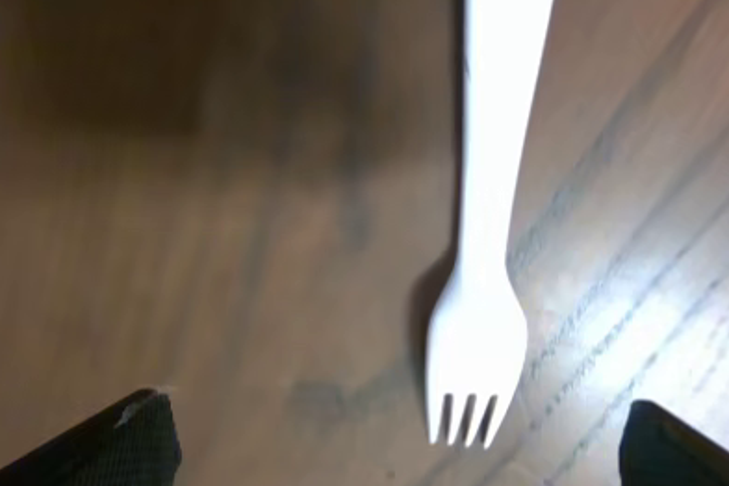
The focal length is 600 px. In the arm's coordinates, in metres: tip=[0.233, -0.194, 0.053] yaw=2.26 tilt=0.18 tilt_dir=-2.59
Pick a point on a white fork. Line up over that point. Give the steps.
White fork: pixel (503, 80)
Where the gripper would land: (384, 294)
Offset right in the picture ~ 0.027 m
Offset up in the picture ~ 0.055 m
Picture right, in the arm's axes = (cos(yaw), sin(yaw)) = (cos(2.26), sin(2.26)) = (-0.636, 0.772)
Picture up, in the arm's axes = (-sin(yaw), cos(yaw)) = (-0.772, -0.636)
Move = offset right * picture right + offset up * picture up = 0.027 * (-0.636, 0.772) + 0.055 * (-0.772, -0.636) = (-0.060, -0.014) m
New position = tip + move = (0.233, -0.194) + (-0.060, -0.014) = (0.173, -0.208) m
Length of the move = sqrt((-0.060)**2 + (-0.014)**2) = 0.062 m
Lined up already (within 0.02 m)? 0.062 >= 0.02, so no
